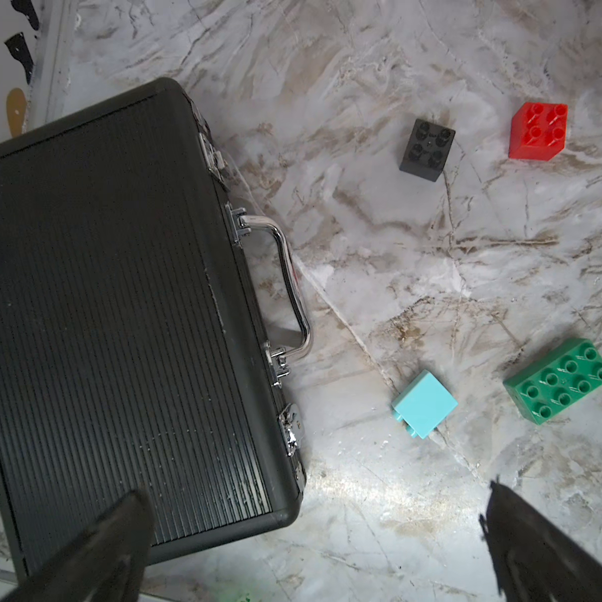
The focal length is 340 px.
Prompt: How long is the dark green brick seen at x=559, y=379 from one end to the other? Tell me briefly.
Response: The real-world length of the dark green brick seen at x=559, y=379 comes to approximately 68 millimeters.

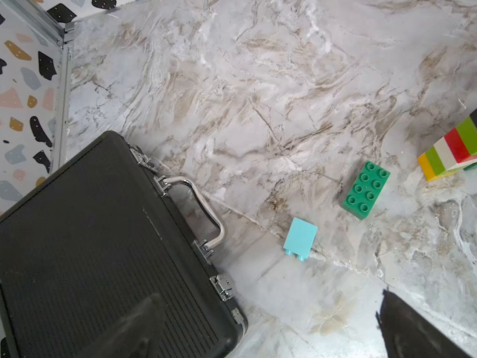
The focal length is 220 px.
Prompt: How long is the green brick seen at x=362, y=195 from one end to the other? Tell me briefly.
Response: The real-world length of the green brick seen at x=362, y=195 comes to approximately 67 millimeters.

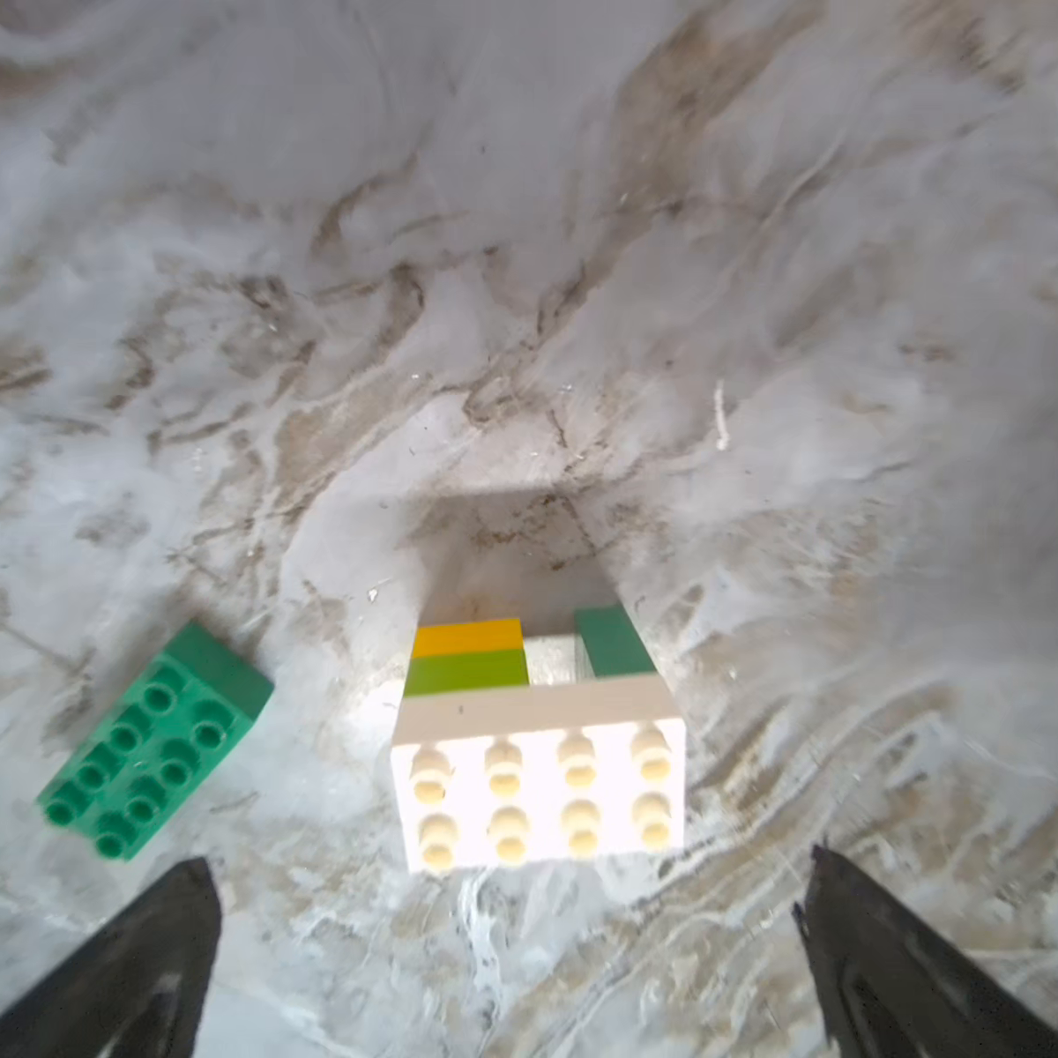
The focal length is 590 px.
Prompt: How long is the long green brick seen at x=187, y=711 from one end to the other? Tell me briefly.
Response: The real-world length of the long green brick seen at x=187, y=711 comes to approximately 66 millimeters.

